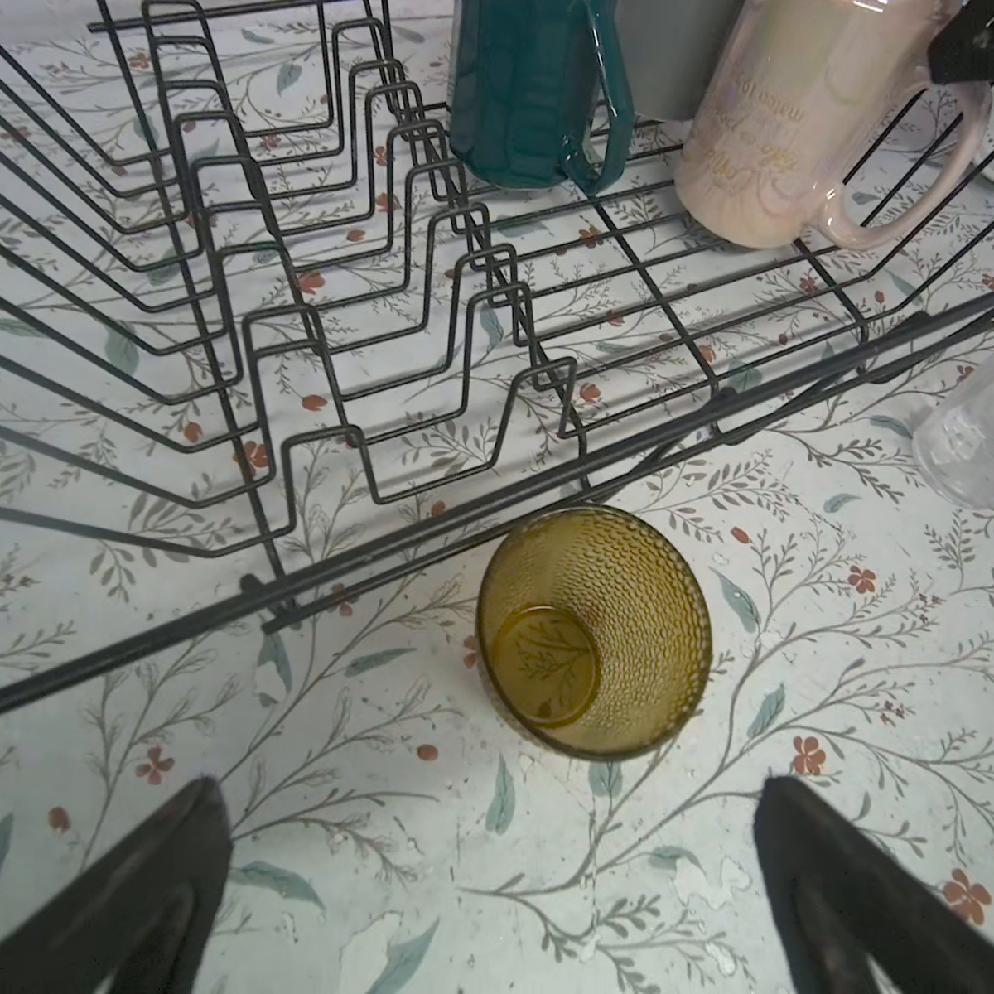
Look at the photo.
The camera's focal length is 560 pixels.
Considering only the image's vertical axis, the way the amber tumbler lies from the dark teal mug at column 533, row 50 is down.
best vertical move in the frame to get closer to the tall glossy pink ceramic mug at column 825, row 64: up
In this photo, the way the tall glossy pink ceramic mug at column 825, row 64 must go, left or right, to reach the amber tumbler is left.
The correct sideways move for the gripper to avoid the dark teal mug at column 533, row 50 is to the left.
